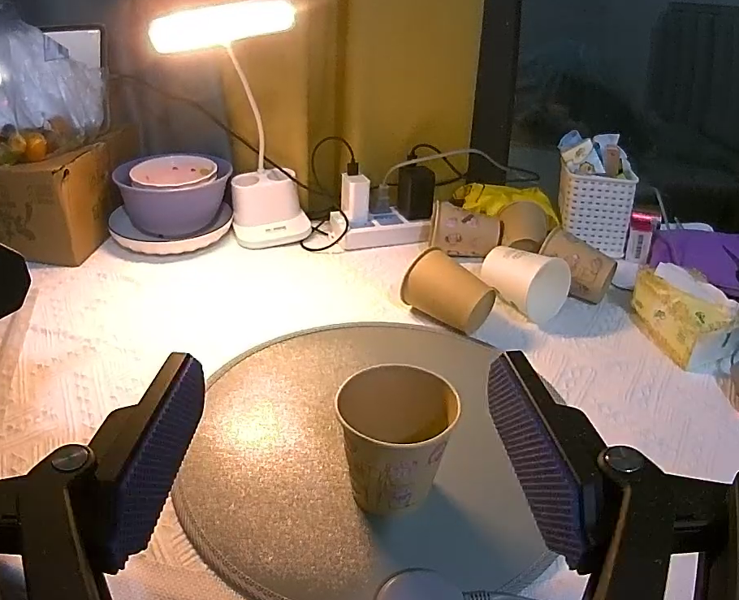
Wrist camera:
farther item, the brown printed paper cup located at (395, 450) vs the round grey mat located at (272, 425):
round grey mat
the surface at (266, 205) camera distance (cm):
65.6
distance from camera to the surface at (273, 517) (cm):
30.5
